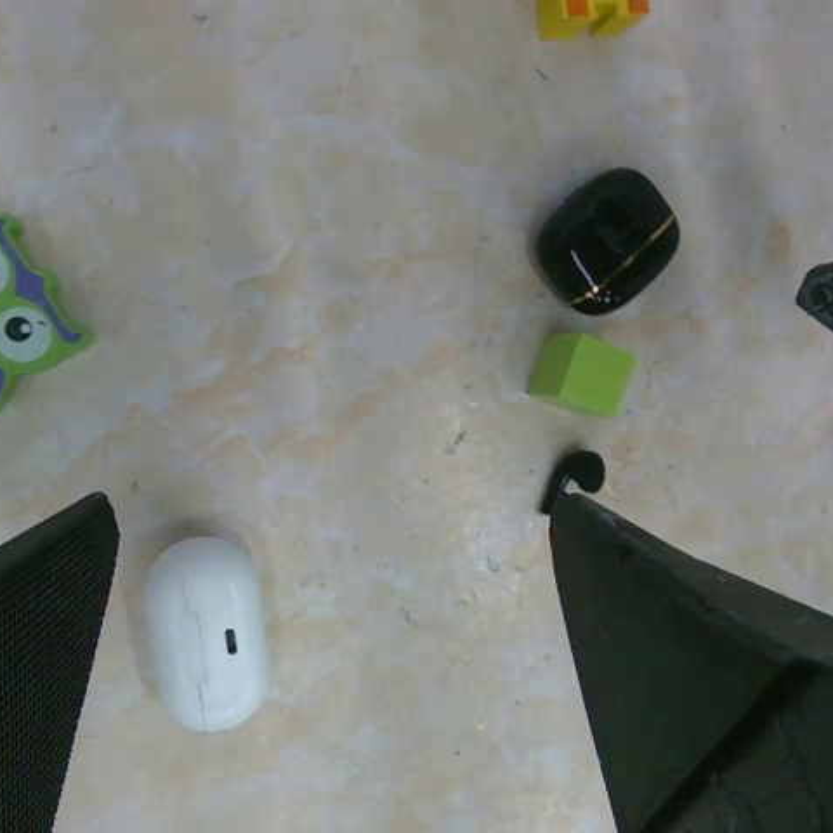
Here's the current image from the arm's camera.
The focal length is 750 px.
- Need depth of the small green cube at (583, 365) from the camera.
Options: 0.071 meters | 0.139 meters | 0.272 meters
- 0.272 meters
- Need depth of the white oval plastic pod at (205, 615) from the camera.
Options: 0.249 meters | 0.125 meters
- 0.249 meters
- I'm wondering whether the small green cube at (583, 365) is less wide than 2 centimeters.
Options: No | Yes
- No
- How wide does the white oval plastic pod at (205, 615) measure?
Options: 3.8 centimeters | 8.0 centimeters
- 3.8 centimeters
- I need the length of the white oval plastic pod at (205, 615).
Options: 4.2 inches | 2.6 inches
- 2.6 inches
